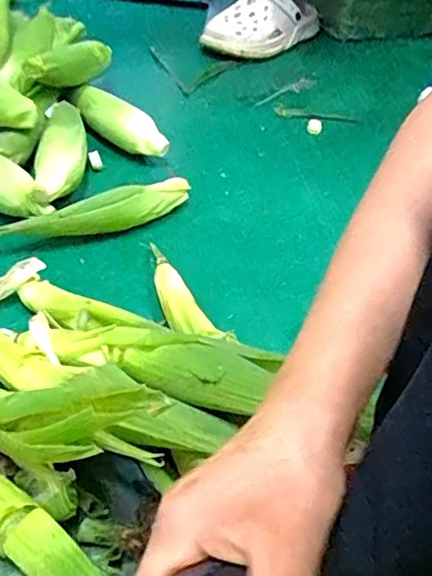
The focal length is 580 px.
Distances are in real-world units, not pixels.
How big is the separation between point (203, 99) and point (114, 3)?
0.43 m

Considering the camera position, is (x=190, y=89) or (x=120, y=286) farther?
(x=190, y=89)

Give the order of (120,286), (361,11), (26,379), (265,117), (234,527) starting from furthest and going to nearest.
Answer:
(361,11) > (265,117) > (120,286) > (26,379) > (234,527)

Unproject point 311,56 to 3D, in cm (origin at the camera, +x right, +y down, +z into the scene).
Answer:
(18.3, -45.0, 117.3)

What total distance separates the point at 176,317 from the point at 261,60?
0.73 metres

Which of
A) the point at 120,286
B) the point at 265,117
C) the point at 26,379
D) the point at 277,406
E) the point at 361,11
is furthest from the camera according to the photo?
the point at 361,11

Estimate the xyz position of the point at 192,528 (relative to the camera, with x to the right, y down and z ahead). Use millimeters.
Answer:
(-10, 100, 236)

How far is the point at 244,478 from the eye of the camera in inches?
9.63

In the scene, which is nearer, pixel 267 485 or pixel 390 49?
pixel 267 485

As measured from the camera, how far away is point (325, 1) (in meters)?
1.20

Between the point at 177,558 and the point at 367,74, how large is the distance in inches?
45.00

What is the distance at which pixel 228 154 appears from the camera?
868mm

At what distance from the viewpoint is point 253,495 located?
0.24 meters

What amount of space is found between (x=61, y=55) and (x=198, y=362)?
571mm

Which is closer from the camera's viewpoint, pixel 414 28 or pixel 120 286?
pixel 120 286

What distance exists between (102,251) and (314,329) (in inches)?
16.84

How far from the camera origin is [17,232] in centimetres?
62.8

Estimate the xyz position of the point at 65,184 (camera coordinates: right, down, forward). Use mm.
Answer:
(-185, -127, 706)

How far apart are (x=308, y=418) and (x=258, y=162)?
65.8cm

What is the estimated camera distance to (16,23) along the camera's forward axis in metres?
0.83

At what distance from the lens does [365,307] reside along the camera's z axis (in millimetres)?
287

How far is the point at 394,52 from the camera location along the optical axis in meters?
1.25

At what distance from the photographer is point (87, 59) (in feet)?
2.88
